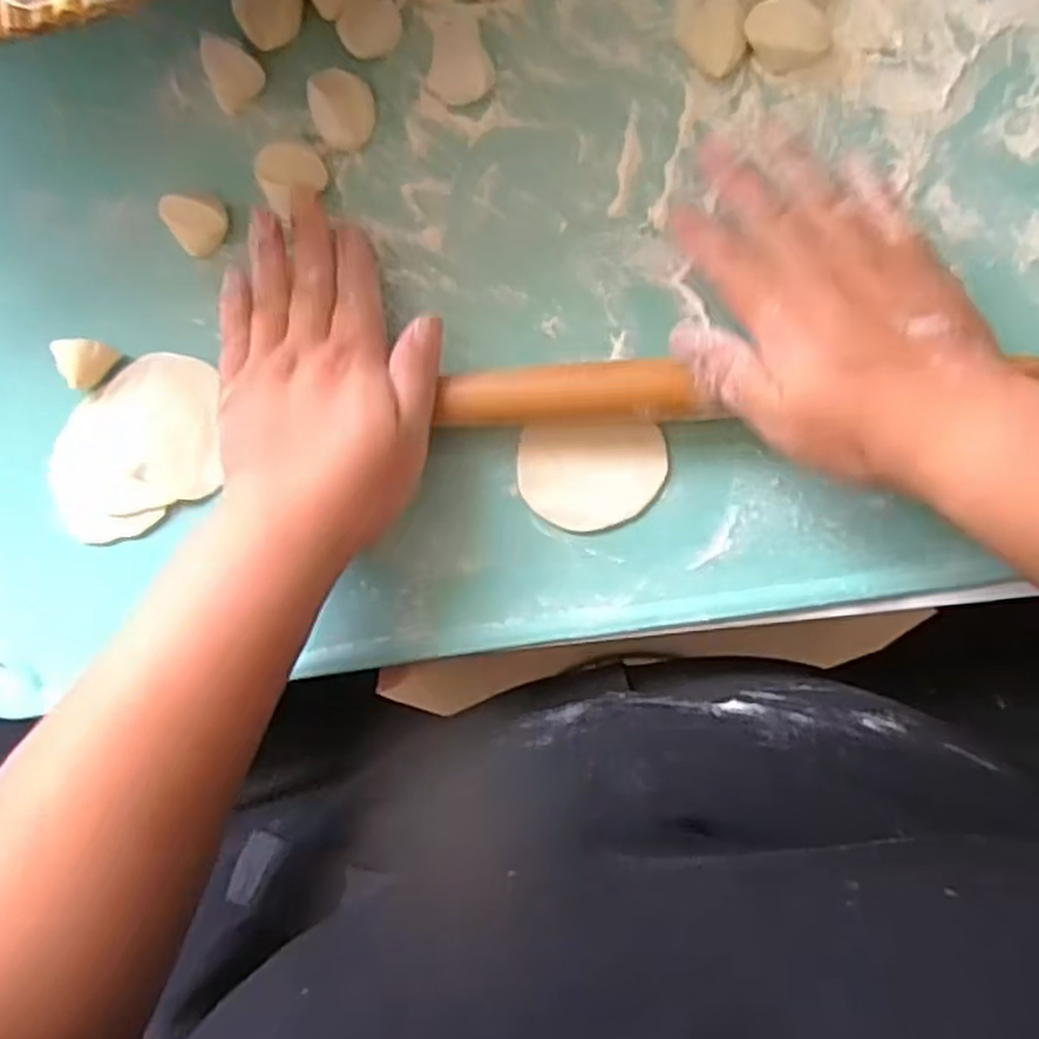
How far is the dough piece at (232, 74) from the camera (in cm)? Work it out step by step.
Endpoints: (205, 33), (245, 106)
True span ≈ 3.7 cm
Span in the image = √((245 − 205)² + (106 − 33)²) = 83 px
Focal length ≈ 860 px
Depth = focal length × true span / span in the image = 860 × 3.7 / 83 = 38.3 cm
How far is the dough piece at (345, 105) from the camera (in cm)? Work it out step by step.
Endpoints: (342, 69), (342, 151)
True span ≈ 3.6 cm
Span in the image = 151 − 69 = 82 px
Depth = focal length × true span / span in the image = 860 × 3.6 / 82 = 37.8 cm
